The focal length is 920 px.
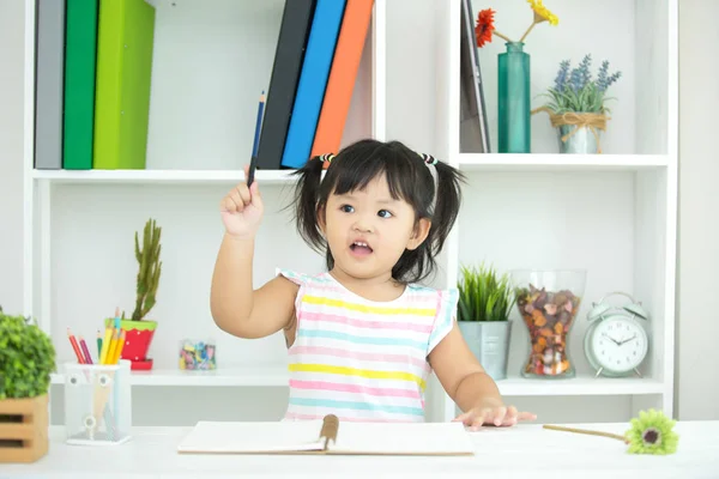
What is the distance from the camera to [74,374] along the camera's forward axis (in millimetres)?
1000

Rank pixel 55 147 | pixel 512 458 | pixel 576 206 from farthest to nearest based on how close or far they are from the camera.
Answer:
pixel 576 206 > pixel 55 147 > pixel 512 458

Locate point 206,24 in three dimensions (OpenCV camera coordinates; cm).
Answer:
(-35, -50, 213)

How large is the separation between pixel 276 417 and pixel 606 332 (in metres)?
0.78

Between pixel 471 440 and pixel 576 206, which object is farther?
pixel 576 206

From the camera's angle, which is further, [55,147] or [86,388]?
[55,147]

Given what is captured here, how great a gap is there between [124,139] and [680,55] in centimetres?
122

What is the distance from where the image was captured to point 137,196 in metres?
2.14

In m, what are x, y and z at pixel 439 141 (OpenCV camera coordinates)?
(0.18, -0.21, 2.03)

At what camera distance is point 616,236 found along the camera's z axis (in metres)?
2.17

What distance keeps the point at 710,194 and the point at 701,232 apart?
9 centimetres

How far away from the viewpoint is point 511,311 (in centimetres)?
211

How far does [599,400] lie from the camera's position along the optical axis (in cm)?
218

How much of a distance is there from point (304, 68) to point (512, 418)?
97cm

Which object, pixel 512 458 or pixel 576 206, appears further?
pixel 576 206

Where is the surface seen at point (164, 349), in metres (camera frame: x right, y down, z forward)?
(-0.45, 0.25, 2.13)

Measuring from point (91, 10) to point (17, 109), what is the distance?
15.3 inches

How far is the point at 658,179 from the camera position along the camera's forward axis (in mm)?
1959

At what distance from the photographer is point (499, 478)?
82 centimetres

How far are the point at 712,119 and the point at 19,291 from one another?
1580mm

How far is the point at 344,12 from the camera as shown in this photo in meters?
1.87

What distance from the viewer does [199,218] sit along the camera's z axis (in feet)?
7.04

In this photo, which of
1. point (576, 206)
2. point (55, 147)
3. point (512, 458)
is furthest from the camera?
point (576, 206)
